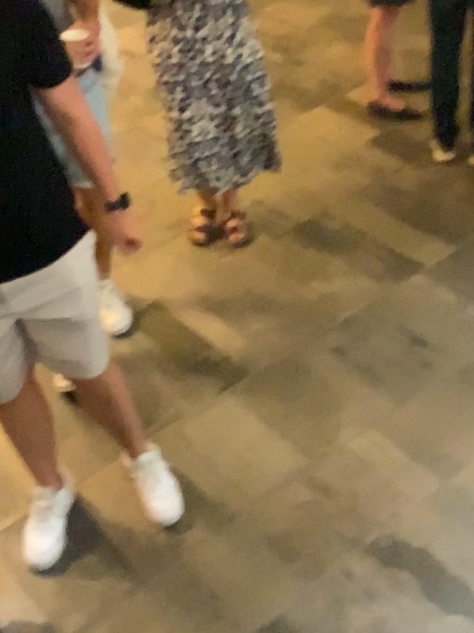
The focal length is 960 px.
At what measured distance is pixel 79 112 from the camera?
218cm

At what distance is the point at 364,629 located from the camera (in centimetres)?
240

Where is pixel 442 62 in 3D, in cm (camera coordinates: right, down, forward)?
(85, -105, 387)

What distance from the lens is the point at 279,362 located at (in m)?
3.21

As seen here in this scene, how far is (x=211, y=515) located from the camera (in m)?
2.75

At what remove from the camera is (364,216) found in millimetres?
3763

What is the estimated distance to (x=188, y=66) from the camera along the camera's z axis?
3.42m

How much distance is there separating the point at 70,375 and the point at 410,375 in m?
1.15

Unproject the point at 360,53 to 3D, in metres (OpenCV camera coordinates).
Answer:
(0.64, -1.36, 4.86)

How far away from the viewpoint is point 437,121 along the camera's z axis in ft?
13.2

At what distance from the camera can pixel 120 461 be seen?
2.87 m

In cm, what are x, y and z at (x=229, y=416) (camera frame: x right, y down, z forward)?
(-2, 31, 304)

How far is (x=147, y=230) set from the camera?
12.8 ft

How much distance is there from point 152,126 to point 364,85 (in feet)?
3.64
